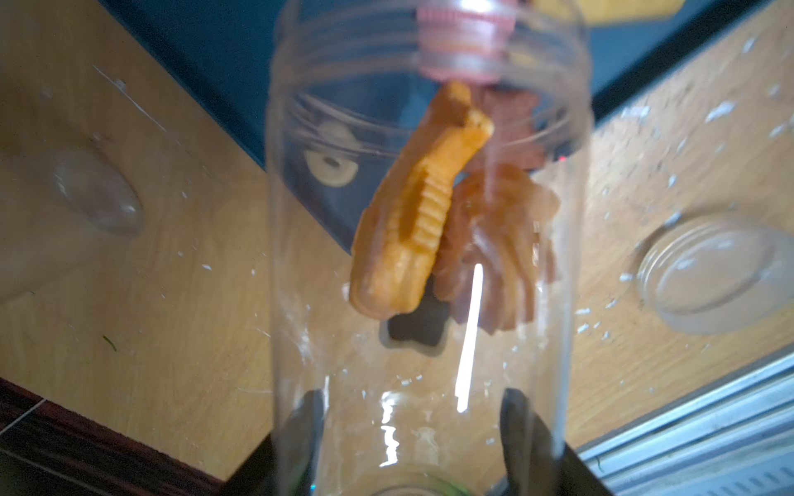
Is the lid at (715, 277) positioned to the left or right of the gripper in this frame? Right
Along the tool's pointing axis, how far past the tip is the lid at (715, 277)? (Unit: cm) Approximately 7.5 centimetres
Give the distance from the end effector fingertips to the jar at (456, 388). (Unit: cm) Approximately 2.7 centimetres
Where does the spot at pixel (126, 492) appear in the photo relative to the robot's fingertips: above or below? Below
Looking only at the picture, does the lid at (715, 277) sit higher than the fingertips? Yes
